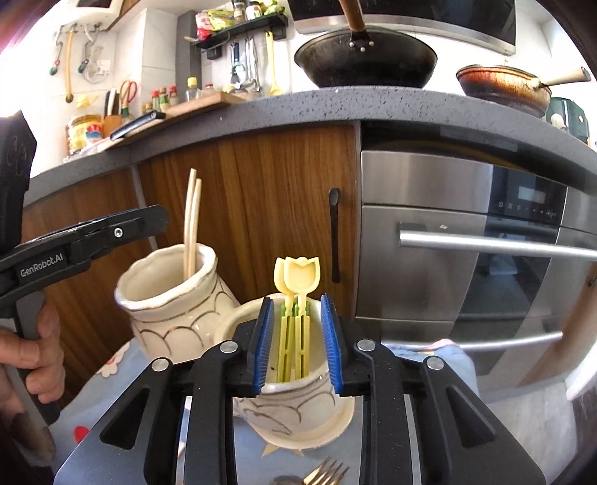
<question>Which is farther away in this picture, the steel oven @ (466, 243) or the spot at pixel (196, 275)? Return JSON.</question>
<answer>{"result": "steel oven @ (466, 243)"}</answer>
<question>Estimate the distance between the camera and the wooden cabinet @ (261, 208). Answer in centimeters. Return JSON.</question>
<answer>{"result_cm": 36.2}</answer>
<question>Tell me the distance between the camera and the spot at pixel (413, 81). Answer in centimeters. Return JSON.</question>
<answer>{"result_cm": 36.7}</answer>
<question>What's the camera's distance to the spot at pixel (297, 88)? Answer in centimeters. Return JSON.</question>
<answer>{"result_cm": 73.0}</answer>
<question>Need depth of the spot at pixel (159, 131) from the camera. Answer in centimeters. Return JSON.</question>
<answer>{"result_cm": 32.0}</answer>
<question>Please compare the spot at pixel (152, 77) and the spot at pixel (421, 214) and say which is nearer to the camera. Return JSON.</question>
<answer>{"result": "spot at pixel (421, 214)"}</answer>
